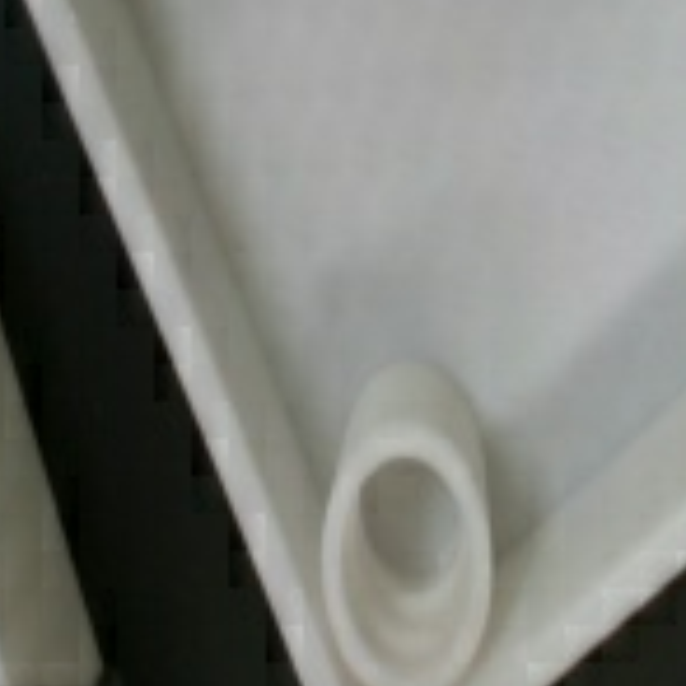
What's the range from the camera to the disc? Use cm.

can't see any disc

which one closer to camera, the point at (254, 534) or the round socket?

the point at (254, 534)

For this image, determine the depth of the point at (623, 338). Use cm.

15 cm

